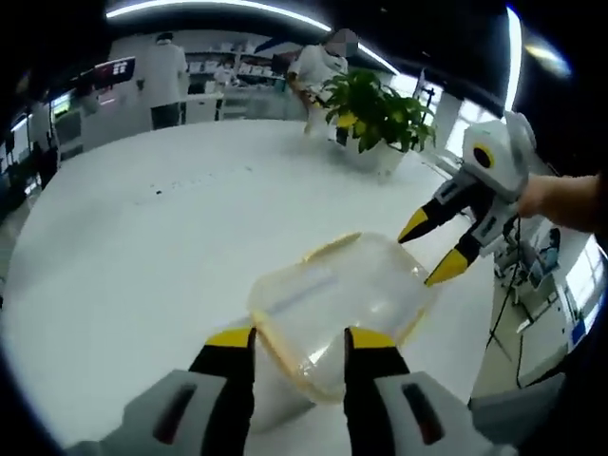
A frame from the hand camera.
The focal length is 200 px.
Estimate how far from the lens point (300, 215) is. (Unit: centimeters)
34.1cm.
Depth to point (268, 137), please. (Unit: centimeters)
66.7cm.
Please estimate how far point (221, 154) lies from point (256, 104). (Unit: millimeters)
2493mm.
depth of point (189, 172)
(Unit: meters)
0.378m.
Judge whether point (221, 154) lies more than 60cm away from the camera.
No.
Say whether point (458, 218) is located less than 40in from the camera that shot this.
Yes.
